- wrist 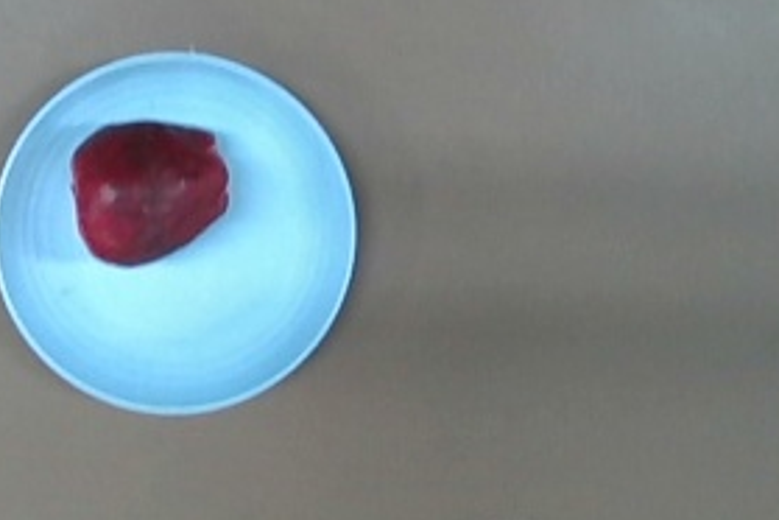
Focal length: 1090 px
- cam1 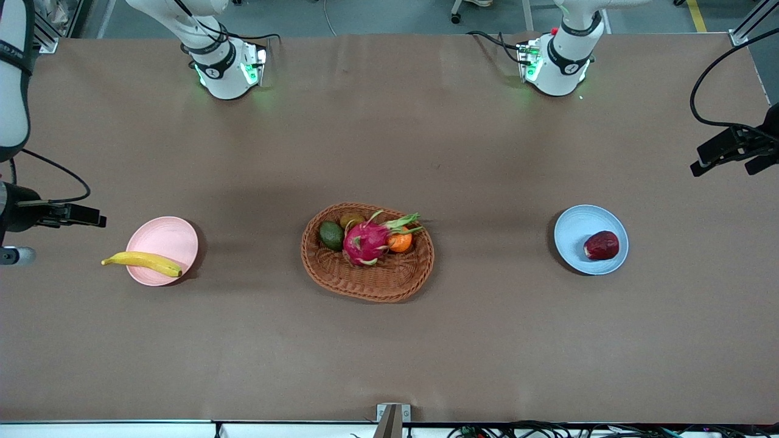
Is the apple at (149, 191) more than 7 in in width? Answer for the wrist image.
no
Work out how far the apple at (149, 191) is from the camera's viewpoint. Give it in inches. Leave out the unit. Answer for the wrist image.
21.2
